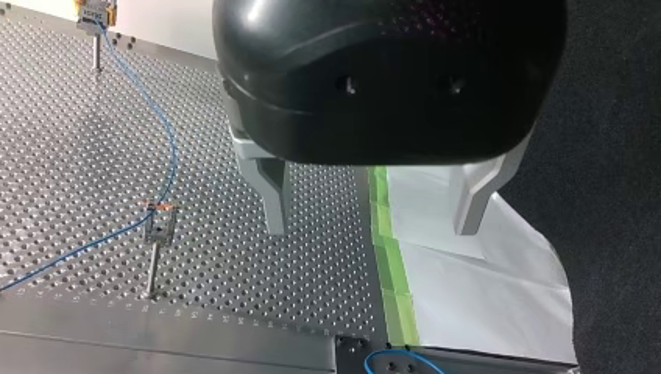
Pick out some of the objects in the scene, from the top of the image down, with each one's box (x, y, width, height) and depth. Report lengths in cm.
1. green tape strip: [368, 167, 51, 179]; 73.8 cm
2. white paper sheet: [388, 167, 187, 196]; 85.0 cm

